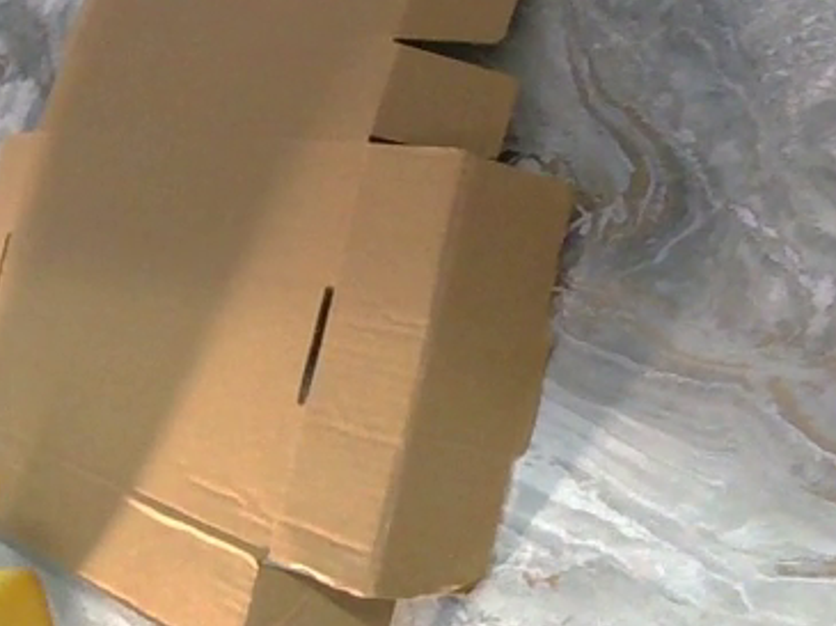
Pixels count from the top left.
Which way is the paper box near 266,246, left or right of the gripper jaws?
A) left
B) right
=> A) left
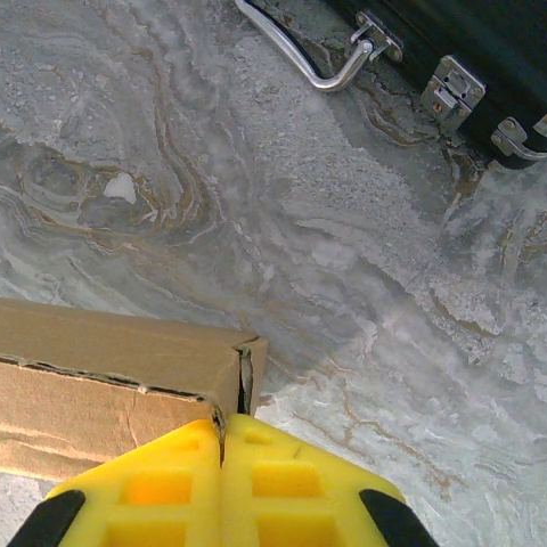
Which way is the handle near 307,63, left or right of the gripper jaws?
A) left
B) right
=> B) right
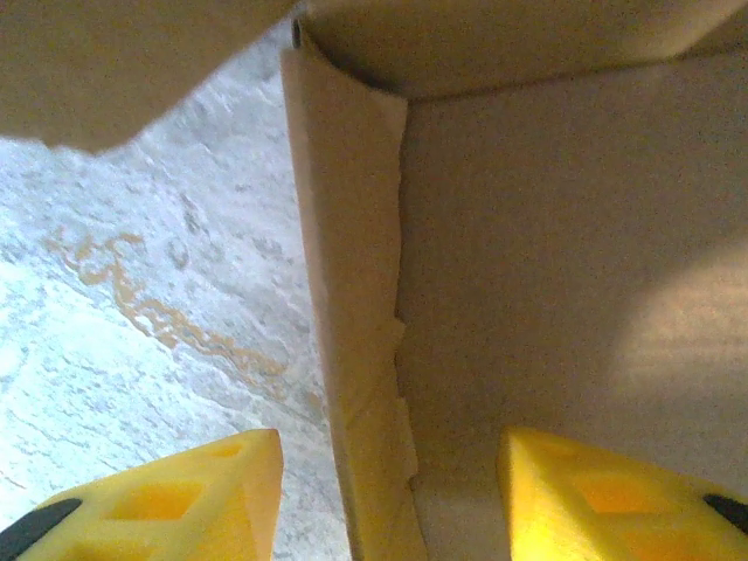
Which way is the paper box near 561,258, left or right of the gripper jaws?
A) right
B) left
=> A) right
